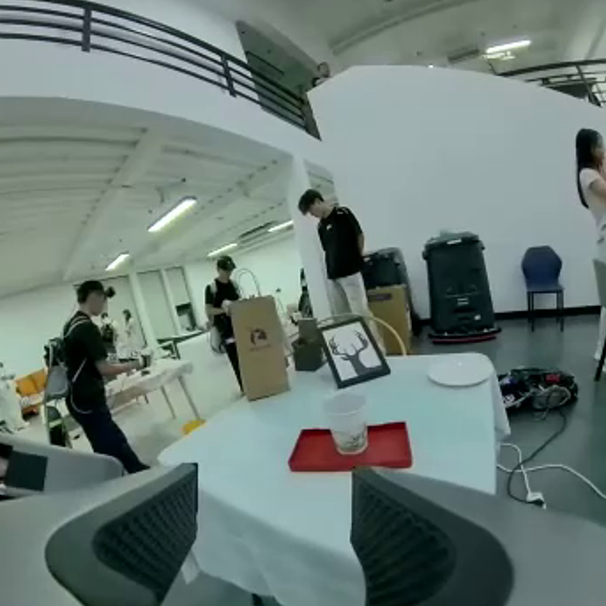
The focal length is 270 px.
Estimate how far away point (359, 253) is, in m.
2.37
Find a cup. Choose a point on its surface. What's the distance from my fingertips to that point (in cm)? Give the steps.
Where the fingertips would meet: pixel (260, 466), depth ≈ 10.7 cm
Cup: pixel (345, 410), depth ≈ 42.2 cm
Ahead = object depth − fingertip depth = 42.2 − 10.7 = 31.5 cm
Right of the fingertips ≈ 11.9 cm
Down from the fingertips ≈ 6.1 cm
Straight-line distance = √(ahead² + right² + down²) = √(31.5² + 11.9² + 6.1²) = 34.2 cm
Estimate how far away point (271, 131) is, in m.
2.39
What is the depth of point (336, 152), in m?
3.08
